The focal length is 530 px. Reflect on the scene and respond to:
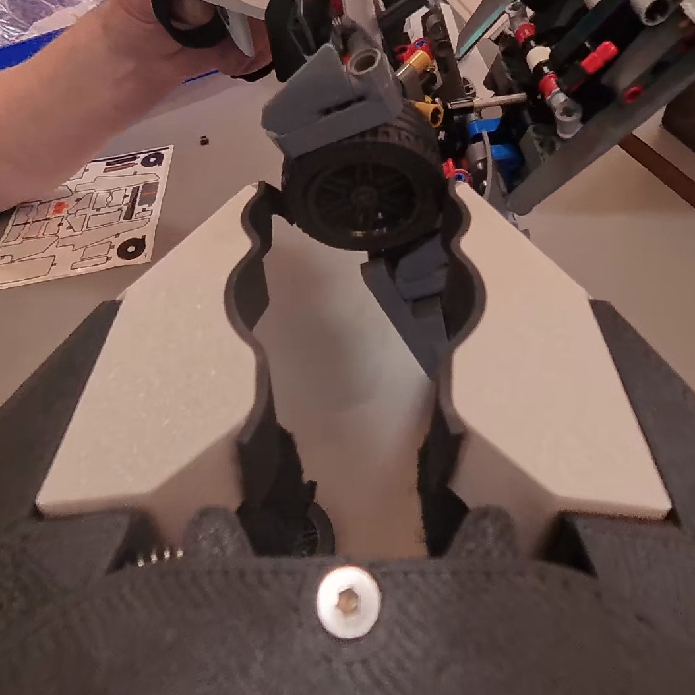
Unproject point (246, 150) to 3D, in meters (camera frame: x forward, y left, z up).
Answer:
(0.498, 0.101, 0.199)

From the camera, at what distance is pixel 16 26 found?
22.08 inches

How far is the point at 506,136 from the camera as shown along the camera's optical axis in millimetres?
156

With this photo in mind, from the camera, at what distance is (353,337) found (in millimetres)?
372

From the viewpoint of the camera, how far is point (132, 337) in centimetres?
8.5

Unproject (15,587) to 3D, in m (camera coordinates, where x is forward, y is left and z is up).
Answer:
(0.061, 0.034, -0.023)

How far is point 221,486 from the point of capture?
0.243 ft

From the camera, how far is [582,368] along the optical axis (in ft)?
0.265

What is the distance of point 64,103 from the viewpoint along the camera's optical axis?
0.360 meters

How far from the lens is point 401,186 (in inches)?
5.01

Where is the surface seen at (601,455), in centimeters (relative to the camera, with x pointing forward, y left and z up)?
(7.1, -3.2, -1.2)

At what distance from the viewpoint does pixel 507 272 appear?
3.82 inches
